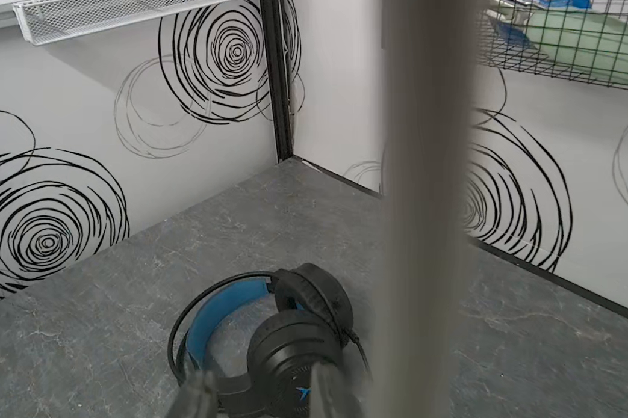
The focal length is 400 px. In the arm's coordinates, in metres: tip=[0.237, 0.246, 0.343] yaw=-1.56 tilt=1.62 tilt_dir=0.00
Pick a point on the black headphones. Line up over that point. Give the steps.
Black headphones: pixel (304, 337)
Spot straight below the gripper: below the picture
Error right in the picture ~ 0.020 m
Error up in the picture ~ 0.230 m
Picture right, in the arm's axes = (cos(yaw), sin(yaw)) = (cos(-1.56), sin(-1.56)) = (0.011, -1.000)
Picture up, in the arm's axes = (-sin(yaw), cos(yaw)) = (1.000, 0.011)
Move = error right * picture right + error up * picture up = 0.020 * (0.011, -1.000) + 0.230 * (1.000, 0.011) = (0.230, -0.017) m
New position = tip + move = (0.237, 0.246) + (0.230, -0.017) = (0.467, 0.229) m
Length of the move = sqrt(0.230**2 + (-0.017)**2) = 0.231 m
Lined up before moving (within 0.02 m)? 0.231 >= 0.02, so no
